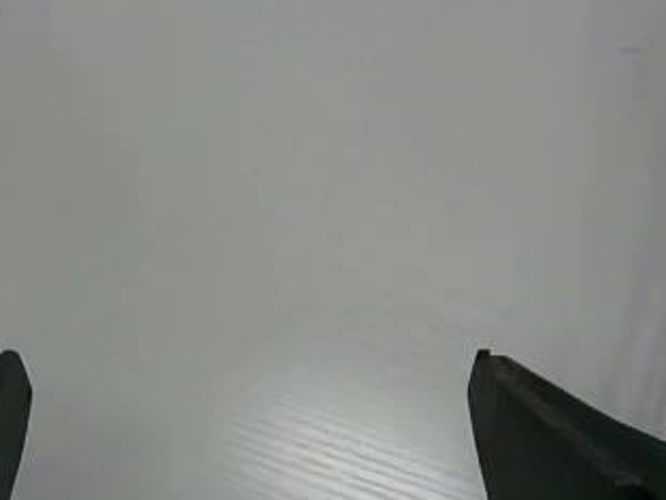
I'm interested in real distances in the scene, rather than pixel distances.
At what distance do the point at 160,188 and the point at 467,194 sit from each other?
0.144m

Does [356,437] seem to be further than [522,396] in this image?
Yes

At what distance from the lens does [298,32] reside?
0.401 metres

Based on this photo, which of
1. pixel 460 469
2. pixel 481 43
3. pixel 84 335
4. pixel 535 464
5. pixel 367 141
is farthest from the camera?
pixel 481 43

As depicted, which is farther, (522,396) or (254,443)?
(254,443)

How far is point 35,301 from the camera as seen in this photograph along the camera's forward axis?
34.2cm

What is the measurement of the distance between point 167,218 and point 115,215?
0.073ft

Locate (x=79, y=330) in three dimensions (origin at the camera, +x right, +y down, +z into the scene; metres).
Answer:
(-0.106, 0.034, 0.343)

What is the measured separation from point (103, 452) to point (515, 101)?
0.257m

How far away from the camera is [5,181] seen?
35.1cm

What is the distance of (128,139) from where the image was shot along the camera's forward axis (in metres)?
0.369

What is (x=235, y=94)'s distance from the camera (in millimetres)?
386

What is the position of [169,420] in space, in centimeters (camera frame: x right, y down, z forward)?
(-6.9, 7.1, 34.2)

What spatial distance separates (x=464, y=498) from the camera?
363 millimetres

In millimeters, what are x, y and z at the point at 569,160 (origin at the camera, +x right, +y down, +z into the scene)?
(116, -44, 420)

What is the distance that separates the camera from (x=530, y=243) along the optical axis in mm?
404

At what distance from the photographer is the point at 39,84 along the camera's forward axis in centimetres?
36.5

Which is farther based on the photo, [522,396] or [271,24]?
[271,24]

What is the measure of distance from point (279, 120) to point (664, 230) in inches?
7.85

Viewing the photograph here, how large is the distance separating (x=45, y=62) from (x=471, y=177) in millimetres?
204

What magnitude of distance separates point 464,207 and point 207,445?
0.163 meters

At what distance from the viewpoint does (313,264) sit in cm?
37.4

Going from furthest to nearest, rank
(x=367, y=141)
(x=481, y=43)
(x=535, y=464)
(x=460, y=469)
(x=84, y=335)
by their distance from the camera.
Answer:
1. (x=481, y=43)
2. (x=367, y=141)
3. (x=460, y=469)
4. (x=84, y=335)
5. (x=535, y=464)
